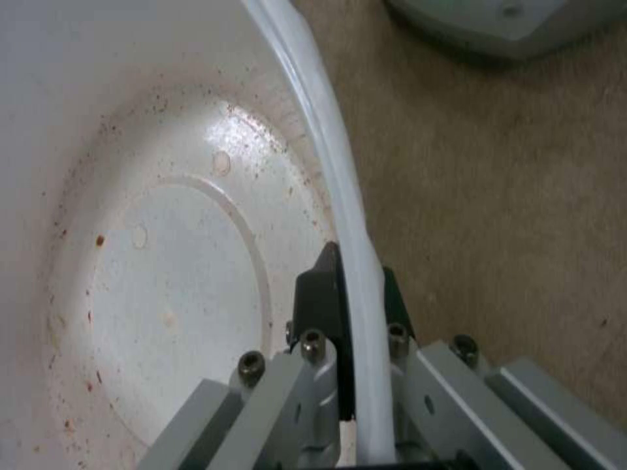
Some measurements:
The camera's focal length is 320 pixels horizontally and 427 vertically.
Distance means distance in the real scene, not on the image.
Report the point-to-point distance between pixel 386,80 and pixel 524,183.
0.313 m
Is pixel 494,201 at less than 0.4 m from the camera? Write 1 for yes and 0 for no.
0
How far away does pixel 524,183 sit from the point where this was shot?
0.595 m
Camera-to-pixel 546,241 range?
0.585 m
